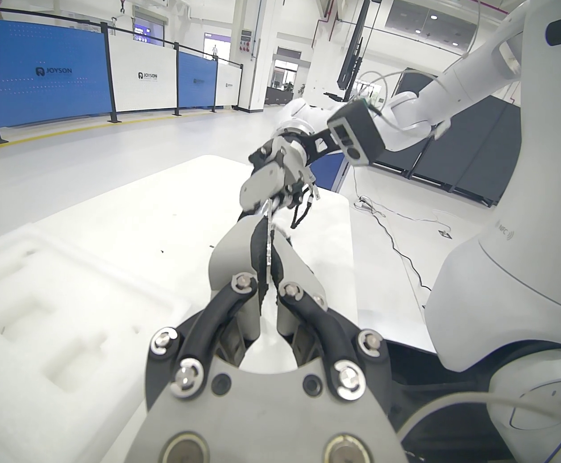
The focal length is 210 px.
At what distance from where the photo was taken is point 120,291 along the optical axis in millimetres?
246

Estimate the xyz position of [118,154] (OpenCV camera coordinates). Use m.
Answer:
(-1.628, -0.782, 2.021)

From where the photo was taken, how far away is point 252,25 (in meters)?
4.33

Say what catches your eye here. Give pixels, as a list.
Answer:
- thin silver metal key (269, 227)

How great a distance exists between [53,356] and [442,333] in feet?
1.71

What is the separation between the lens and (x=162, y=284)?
31.3cm

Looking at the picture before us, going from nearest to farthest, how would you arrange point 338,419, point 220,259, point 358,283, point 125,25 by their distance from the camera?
point 338,419
point 220,259
point 358,283
point 125,25

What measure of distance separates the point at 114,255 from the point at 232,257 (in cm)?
34.2

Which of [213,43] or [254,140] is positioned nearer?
[254,140]

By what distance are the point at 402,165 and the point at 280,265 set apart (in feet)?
15.13

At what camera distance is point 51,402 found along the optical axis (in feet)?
0.49

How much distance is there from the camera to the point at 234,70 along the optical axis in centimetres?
484.9

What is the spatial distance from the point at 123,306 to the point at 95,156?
7.923ft

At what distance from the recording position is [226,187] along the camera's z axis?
645mm

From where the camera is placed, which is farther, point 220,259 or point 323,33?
point 323,33

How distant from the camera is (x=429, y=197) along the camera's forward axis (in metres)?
3.40

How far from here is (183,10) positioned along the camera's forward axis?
4477 millimetres

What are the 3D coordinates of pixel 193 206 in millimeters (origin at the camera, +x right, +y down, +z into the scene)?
(-212, -60, 514)
